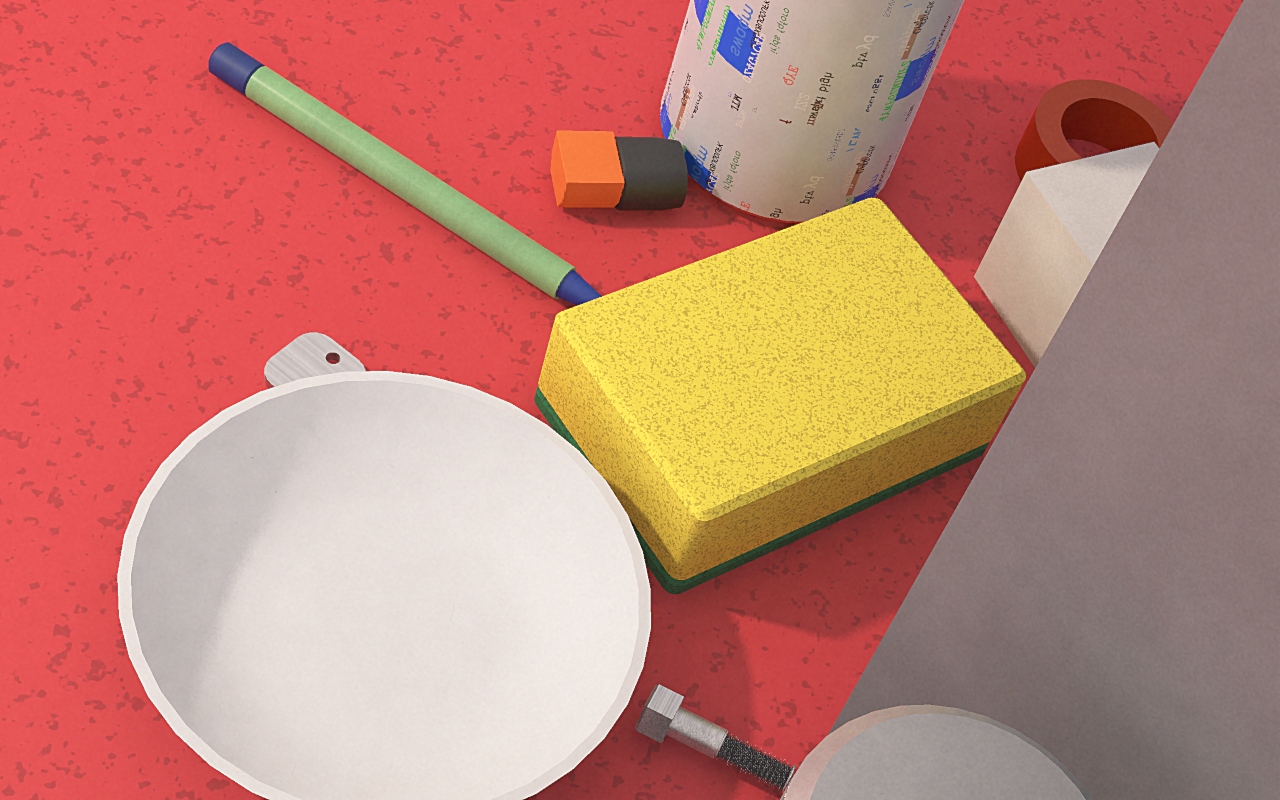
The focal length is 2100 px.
(1) Is the bowl at (384, 593) in front of the plug at (618, 171), as seen from the camera?
Solution: yes
(2) Give me the range from the camera to the sponge at (775, 389).
Solution: about 542 mm
(3) Check whether the distance from the camera to the bolt at (706, 737) exceeds 900 mm.
Solution: no
(4) Estimate the camera's range to point (1228, 645).
Solution: about 379 mm
(5) Check: point (993, 419) nearer than 230 mm to camera?
Solution: no
(6) nearer the camera? point (711, 135) or point (37, 790)
Solution: point (37, 790)
(7) Of point (838, 269) and point (939, 790), which lies nearer to the camera?
Solution: point (939, 790)
(8) How far is point (649, 513) from where the picture was taken?
Solution: about 535 mm
